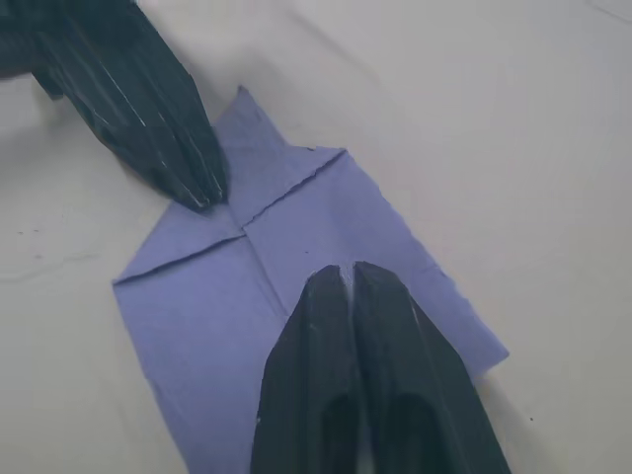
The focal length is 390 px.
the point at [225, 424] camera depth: 8.8 cm
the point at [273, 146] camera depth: 14.0 cm
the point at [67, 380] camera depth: 9.9 cm
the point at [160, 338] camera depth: 10.2 cm
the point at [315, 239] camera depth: 11.5 cm
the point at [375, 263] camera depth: 10.9 cm
